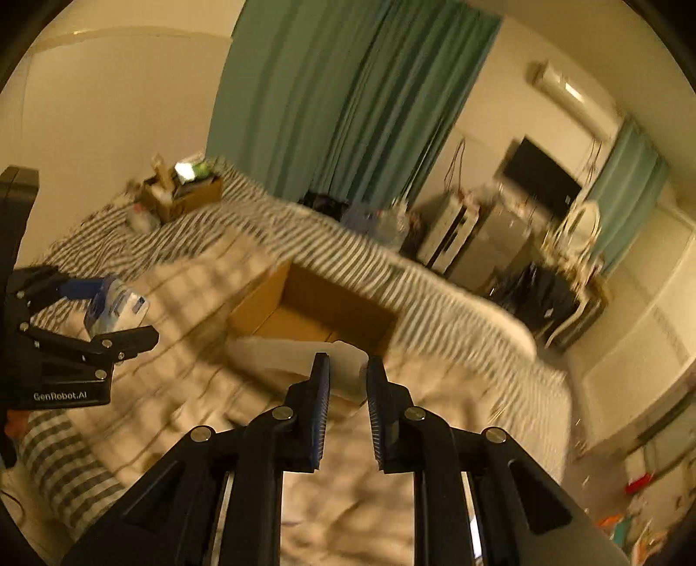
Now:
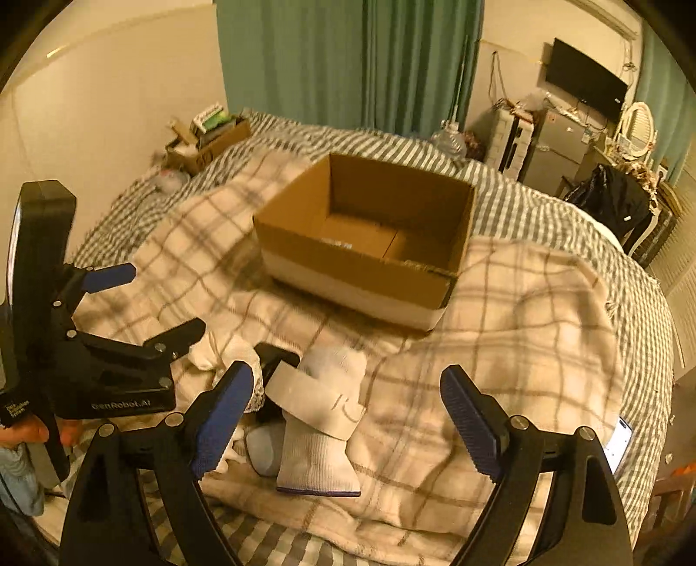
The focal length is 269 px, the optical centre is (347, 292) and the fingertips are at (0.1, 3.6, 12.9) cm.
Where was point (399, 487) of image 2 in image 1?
[322, 522]
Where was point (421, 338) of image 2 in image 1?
[341, 423]
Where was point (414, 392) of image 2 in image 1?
[333, 461]
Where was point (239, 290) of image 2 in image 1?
[202, 361]
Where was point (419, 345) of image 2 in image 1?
[339, 429]
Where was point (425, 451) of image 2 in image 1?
[339, 501]
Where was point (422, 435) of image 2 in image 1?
[338, 490]
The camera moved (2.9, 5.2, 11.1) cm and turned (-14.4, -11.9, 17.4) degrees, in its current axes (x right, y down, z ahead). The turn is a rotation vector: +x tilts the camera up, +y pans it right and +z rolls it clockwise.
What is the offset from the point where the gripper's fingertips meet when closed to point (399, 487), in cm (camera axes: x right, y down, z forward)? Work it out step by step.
Match in image 1: (322, 522)
Lens distortion: too large to triangulate
Estimated depth: about 17.7 cm
Right of the camera: about 4.4 cm
Down from the camera: about 16.2 cm
From the fingertips = (right, down, depth) - fingertips = (4.4, 16.2, 17.7) - (0.1, 3.6, 12.9) = (4.3, 12.6, 4.8) cm
Between the fingers? no
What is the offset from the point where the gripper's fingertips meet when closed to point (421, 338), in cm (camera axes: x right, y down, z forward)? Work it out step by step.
Match in image 1: (341, 423)
Lens distortion: too large to triangulate
Estimated depth: about 29.8 cm
Right of the camera: about 8.5 cm
Down from the camera: about 5.3 cm
From the fingertips = (right, down, depth) - fingertips = (8.5, 5.3, 29.8) - (0.1, 3.6, 12.9) = (8.4, 1.7, 16.9) cm
Between the fingers? no
